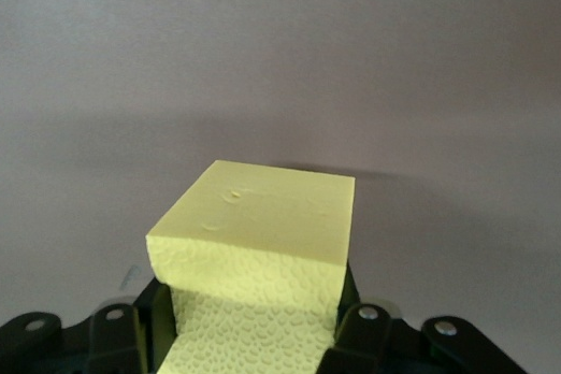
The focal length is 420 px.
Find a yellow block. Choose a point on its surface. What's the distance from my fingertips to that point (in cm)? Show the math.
Where the fingertips would meet: at (256, 291), depth ≈ 16.4 cm
Yellow block: at (249, 252), depth ≈ 12.1 cm
Forward = object depth - fingertip depth = 12.1 - 16.4 = -4.3 cm
Right of the fingertips ≈ 0.1 cm
Down from the fingertips ≈ -2.8 cm
Distance = √(forward² + right² + down²) = √((-4.3)² + 0.1² + (-2.8)²) = 5.1 cm
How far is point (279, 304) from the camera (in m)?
0.124
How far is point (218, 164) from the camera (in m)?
0.174
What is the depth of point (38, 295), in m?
0.256
